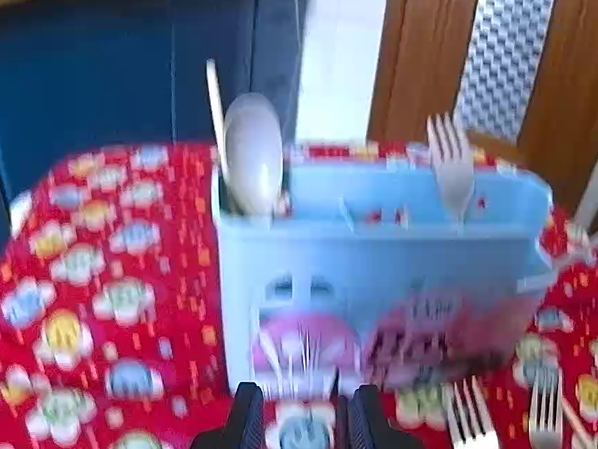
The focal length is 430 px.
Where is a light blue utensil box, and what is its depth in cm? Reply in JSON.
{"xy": [377, 289], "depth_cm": 19.1}
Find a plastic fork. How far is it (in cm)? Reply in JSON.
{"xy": [451, 157], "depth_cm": 22.8}
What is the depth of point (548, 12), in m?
1.056
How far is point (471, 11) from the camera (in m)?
1.160
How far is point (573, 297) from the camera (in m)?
0.326
